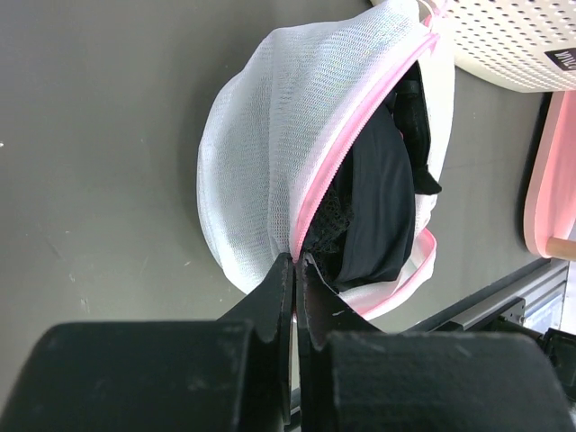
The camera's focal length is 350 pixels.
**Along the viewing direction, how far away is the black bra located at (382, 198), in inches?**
About 7.1 inches.

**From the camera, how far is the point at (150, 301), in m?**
About 0.227 meters.

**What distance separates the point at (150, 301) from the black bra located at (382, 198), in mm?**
About 160 millimeters.

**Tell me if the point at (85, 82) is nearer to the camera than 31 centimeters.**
Yes.

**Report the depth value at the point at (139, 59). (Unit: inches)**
About 7.8 inches.

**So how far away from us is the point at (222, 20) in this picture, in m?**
About 0.222 meters.

